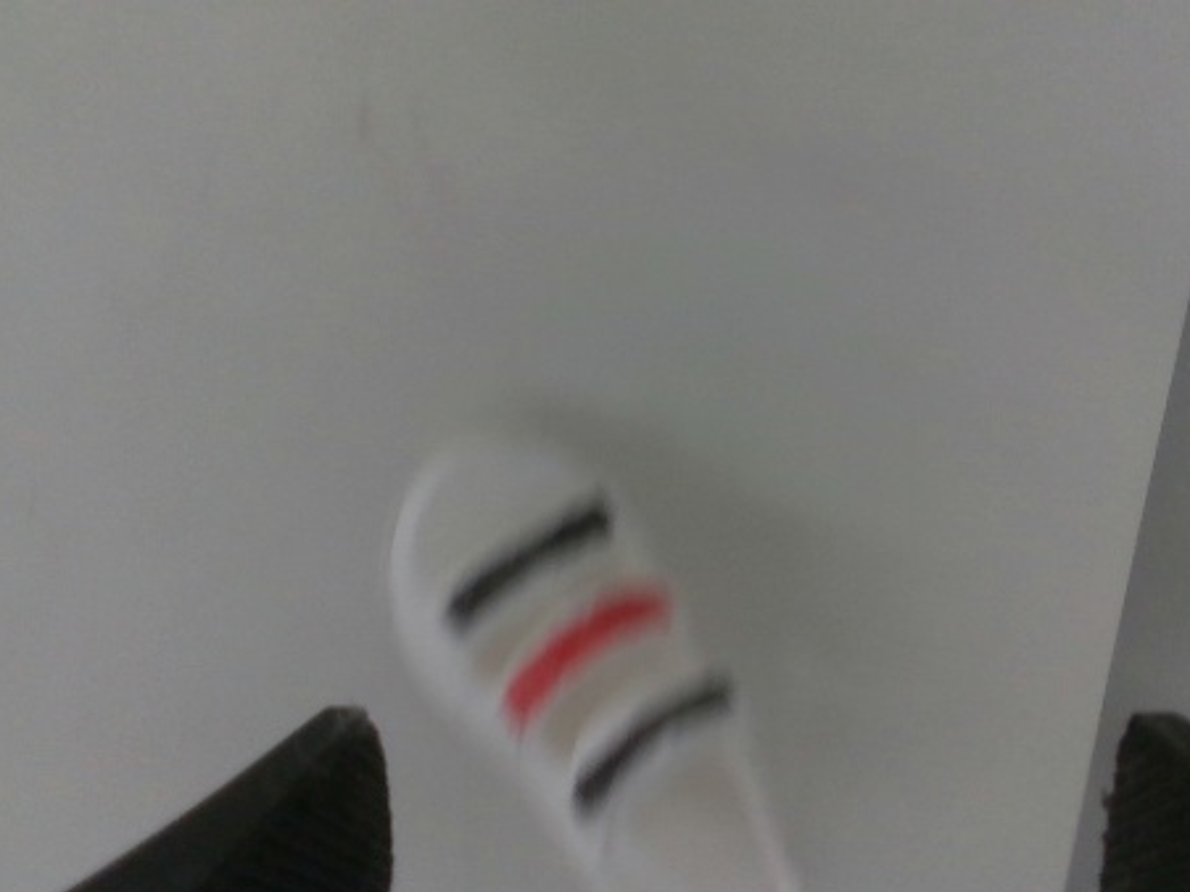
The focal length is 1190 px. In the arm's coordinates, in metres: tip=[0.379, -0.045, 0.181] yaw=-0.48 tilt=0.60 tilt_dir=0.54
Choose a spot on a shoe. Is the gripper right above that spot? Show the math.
Shoe: at (584, 679)
Where the gripper would land: (502, 729)
Error right in the image ~ 0.014 m
Error up in the image ~ 0.011 m
Image right, in the arm's axes = (cos(yaw), sin(yaw)) = (cos(-0.48), sin(-0.48)) = (0.887, -0.462)
Image up, in the arm's axes = (-sin(yaw), cos(yaw)) = (0.462, 0.887)
Move = error right * image right + error up * image up = 0.014 * (0.887, -0.462) + 0.011 * (0.462, 0.887) = (0.018, 0.003) m
Target = tip + move = (0.379, -0.045) + (0.018, 0.003) = (0.397, -0.042) m
Distance to move = sqrt(0.018**2 + 0.003**2) = 0.018 m
Lined up (within 0.02 m)? 0.018 < 0.02, so yes
